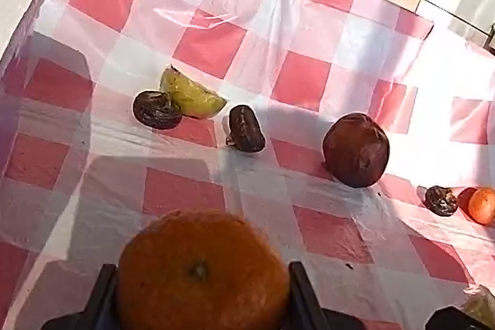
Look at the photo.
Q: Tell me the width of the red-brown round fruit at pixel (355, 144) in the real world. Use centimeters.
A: 6 cm or so.
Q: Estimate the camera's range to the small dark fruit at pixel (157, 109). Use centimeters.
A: I'd estimate 39 cm.
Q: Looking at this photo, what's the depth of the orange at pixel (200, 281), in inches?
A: About 4 in.
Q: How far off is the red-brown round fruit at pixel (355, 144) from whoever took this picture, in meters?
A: Looks like 0.40 m.
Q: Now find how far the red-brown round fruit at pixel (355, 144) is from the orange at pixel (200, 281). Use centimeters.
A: Approximately 34 cm.
